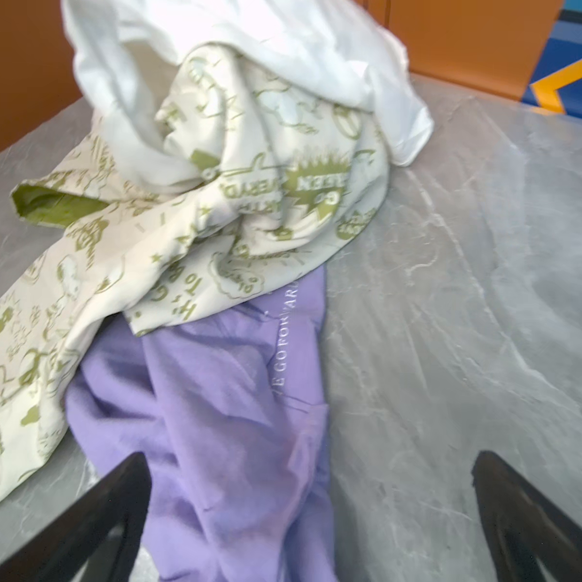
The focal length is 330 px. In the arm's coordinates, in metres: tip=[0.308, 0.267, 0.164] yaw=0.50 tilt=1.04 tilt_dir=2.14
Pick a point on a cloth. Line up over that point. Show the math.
Cloth: at (203, 393)
Where the gripper would land: (332, 488)
Gap right in the picture ≈ -0.078 m
Gap up in the picture ≈ 0.048 m
Picture right, in the arm's axes = (cos(yaw), sin(yaw)) = (cos(0.50), sin(0.50)) = (0.878, 0.479)
Picture up, in the arm's axes = (-sin(yaw), cos(yaw)) = (-0.479, 0.878)
Move = gap right × picture right + gap up × picture up = -0.078 × (0.878, 0.479) + 0.048 × (-0.479, 0.878) = (-0.091, 0.005) m
Goal = tip + move = (0.308, 0.267) + (-0.091, 0.005) = (0.217, 0.272) m
Length of the move = √((-0.091)² + 0.005²) = 0.091 m
Lined up to begin with (within 0.02 m)? 0.091 ≥ 0.02, so no
